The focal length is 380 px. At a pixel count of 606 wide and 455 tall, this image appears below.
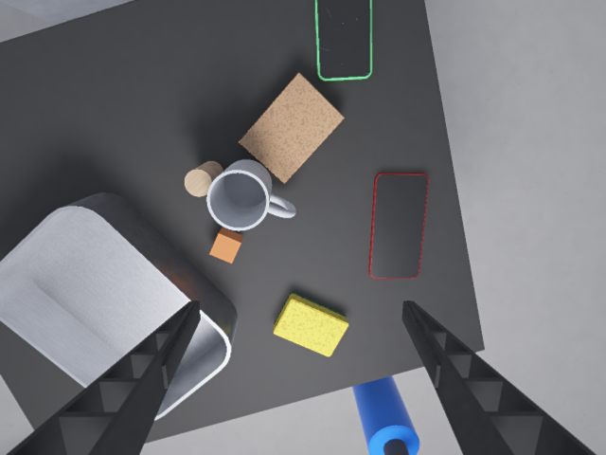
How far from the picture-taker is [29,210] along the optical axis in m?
0.535

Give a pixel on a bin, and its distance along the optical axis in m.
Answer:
(110, 294), 0.571 m

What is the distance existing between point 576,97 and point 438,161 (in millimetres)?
1011

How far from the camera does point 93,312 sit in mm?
578

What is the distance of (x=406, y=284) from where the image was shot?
59.4 centimetres

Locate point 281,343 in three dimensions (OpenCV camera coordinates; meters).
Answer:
(-0.034, 0.185, 0.611)

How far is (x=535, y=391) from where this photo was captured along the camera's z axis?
152.7 cm

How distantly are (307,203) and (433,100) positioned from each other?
0.221m

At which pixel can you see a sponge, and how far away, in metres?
[310,324], 0.573 metres

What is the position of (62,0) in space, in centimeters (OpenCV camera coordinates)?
(-60.7, -57.1, 96.5)

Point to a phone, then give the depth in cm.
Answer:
(398, 225), 55.8 cm

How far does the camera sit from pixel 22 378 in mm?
606

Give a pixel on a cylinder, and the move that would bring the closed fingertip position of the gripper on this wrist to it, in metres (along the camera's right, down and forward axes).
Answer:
(202, 178), offset (-0.117, -0.090, 0.290)

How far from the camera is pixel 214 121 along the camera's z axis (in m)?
0.514

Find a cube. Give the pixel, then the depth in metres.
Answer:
(226, 245), 0.527 metres

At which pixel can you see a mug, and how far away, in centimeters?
[244, 196], 54.0 centimeters

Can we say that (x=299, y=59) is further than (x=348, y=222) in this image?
No

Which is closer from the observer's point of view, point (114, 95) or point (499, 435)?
point (499, 435)

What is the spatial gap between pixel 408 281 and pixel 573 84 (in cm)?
106.9

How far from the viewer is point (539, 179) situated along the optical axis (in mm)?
1290

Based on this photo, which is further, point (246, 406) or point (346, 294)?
point (246, 406)

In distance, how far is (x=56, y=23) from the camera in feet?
3.572

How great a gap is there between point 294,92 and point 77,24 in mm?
281
